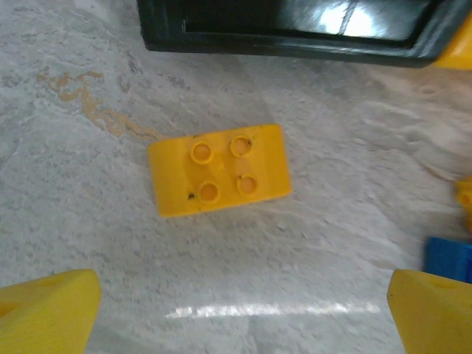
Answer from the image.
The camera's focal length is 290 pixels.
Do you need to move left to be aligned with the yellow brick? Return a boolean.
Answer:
true
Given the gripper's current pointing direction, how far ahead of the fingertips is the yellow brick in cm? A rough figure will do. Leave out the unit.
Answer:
4
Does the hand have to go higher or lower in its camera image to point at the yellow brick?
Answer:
up
